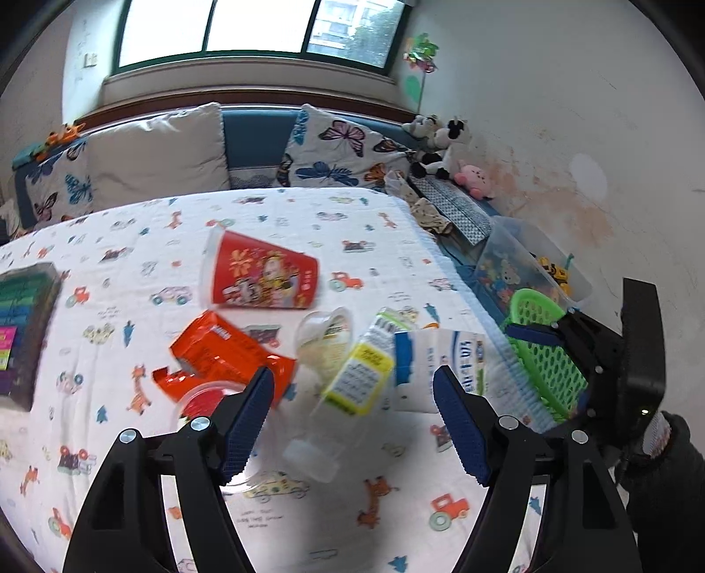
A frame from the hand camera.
Along the viewing direction, how far away is the surface at x=552, y=160?
a) 39 cm b) 78 cm
b
the surface at x=361, y=357 further from lens than the surface at x=243, y=96
a) Yes b) No
b
I'd like to know the distance between the surface at x=552, y=160 and the surface at x=265, y=83.
a) 116 cm b) 165 cm
b
